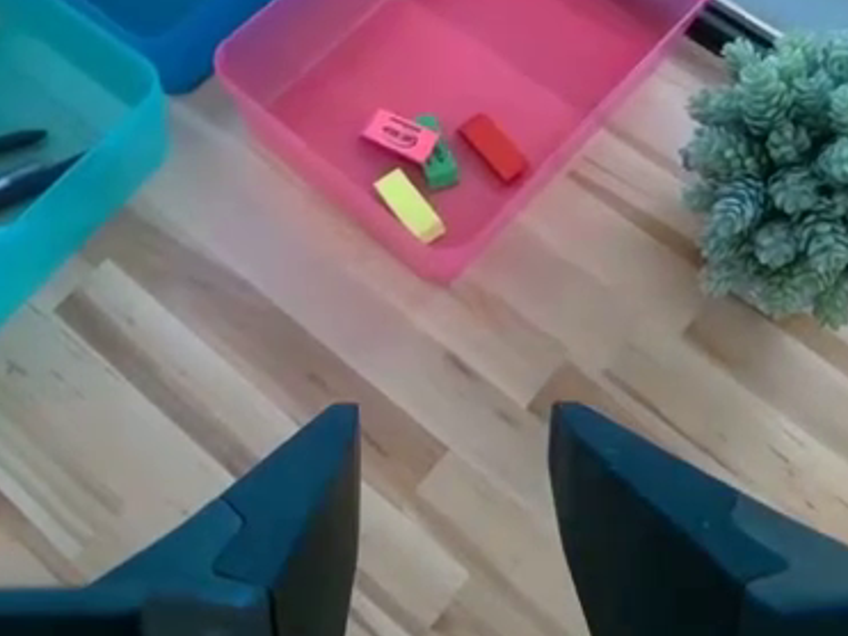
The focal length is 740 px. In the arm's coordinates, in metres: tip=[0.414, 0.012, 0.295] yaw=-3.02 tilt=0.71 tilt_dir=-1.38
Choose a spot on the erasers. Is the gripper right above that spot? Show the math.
Erasers: pixel (435, 147)
Going straight down, the gripper lands at: (445, 535)
Gap right in the image ≈ -0.002 m
Gap up in the image ≈ 0.229 m
Image right, in the arm's axes = (cos(yaw), sin(yaw)) = (cos(-3.02), sin(-3.02)) = (-0.993, -0.121)
Image up, in the arm's axes = (-sin(yaw), cos(yaw)) = (0.121, -0.993)
Move = gap right × image right + gap up × image up = -0.002 × (-0.993, -0.121) + 0.229 × (0.121, -0.993) = (0.030, -0.227) m
New position = tip + move = (0.414, 0.012) + (0.030, -0.227) = (0.444, -0.215) m
Distance to move = √(0.030² + (-0.227)²) = 0.229 m
Lined up (within 0.02 m)? 0.229 ≥ 0.02, so no
